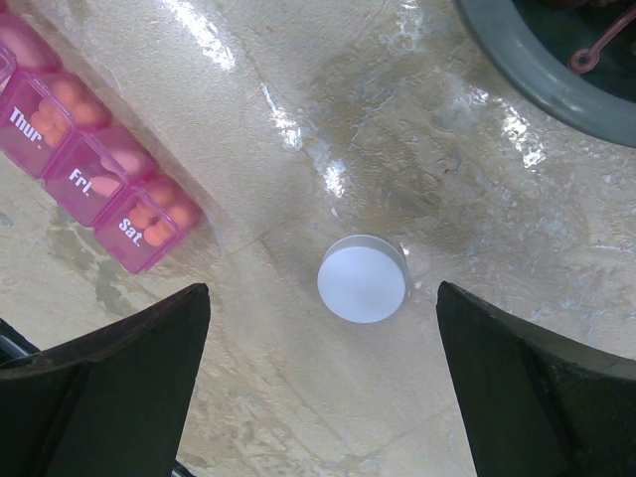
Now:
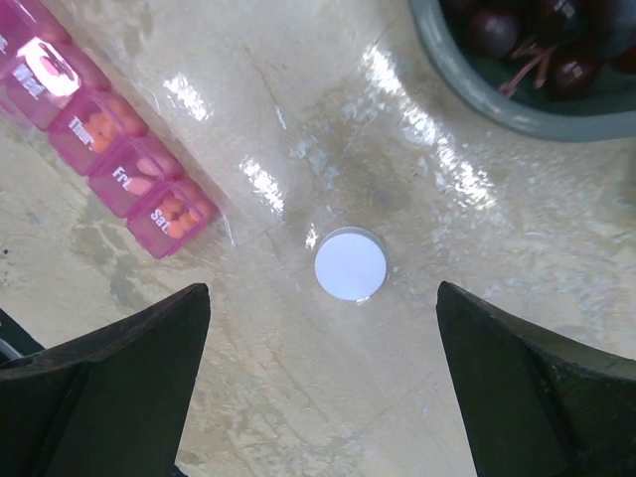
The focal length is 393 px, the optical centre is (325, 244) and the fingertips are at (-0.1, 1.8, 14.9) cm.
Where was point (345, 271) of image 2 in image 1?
[354, 289]
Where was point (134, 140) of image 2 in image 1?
[88, 136]
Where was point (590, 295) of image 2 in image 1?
out of view
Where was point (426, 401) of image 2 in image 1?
[452, 428]
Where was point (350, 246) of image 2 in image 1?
[360, 259]
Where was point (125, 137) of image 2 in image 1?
[77, 132]
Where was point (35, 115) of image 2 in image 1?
out of view
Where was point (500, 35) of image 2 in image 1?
out of view
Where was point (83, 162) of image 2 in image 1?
[36, 161]
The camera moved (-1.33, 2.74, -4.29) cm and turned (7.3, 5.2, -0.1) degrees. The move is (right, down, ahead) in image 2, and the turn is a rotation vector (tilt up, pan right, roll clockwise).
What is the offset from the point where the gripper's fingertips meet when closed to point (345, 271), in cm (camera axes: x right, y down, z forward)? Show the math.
Same point in image 1: (354, 289)
Lens distortion: small
Without the rotation = (354, 289) rotated by (-7.3, -5.2, 0.1) degrees = (318, 341)
Disparity in y = 341 - 271 = 70 px
Pixels from centre = 341 - 244 = 97 px
Depth = (focal length * move down - pixels from centre * move ahead) / disparity = (393 * 2.74 - 97 * (-4.29)) / 70 = (1076.82 - (-416.13)) / 70 = 1492.95 / 70 = 21.3 cm
Right of the camera = (x - centre x) * depth / focal length = (345 - 325) * 21.3 / 393 = 1.1 cm
Down from the camera = (y - centre y) * depth / focal length = (271 - 244) * 21.3 / 393 = 1.5 cm
Offset = (right, down, depth) - fingertips = (1.1, 1.5, 21.3) - (-0.1, 1.8, 14.9) = (1.2, -0.3, 6.4) cm
Between the fingers? no
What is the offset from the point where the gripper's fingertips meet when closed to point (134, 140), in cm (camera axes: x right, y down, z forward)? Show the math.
Same point in image 1: (88, 136)
Lens distortion: small
Without the rotation = (88, 136) rotated by (-7.3, -5.2, 0.1) degrees = (44, 183)
Disparity in x = 44 - 134 = -90 px
Pixels from centre = 44 - 325 = -281 px
Depth = (focal length * move right - pixels from centre * move ahead) / disparity = (393 * (-1.33) - (-281) * (-4.29)) / (-90) = (-522.69 - 1205.49) / (-90) = -1728.18 / (-90) = 19.2 cm
Right of the camera ~ -9.5 cm
Down from the camera ~ -5.1 cm
Offset = (right, down, depth) - fingertips = (-9.5, -5.1, 19.2) - (-0.1, 1.8, 14.9) = (-9.4, -6.9, 4.3) cm
Between the fingers? no
